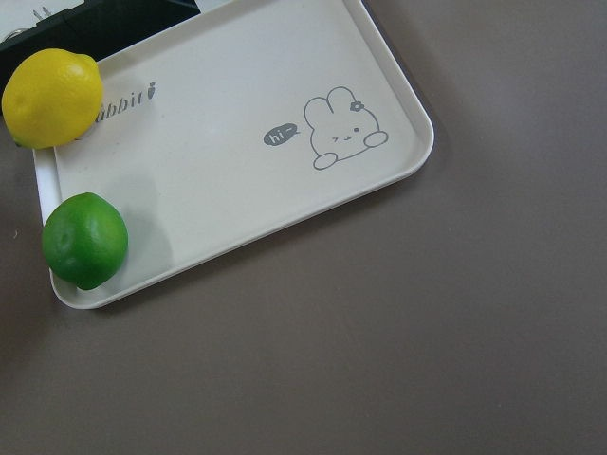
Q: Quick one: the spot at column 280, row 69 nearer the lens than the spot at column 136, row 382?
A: No
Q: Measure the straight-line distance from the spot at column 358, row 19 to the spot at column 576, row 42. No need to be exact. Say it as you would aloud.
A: Seventeen centimetres
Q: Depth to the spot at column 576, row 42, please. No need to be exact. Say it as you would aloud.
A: Thirty-three centimetres
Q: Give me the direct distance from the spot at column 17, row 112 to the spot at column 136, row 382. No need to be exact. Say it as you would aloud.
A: Twenty-three centimetres
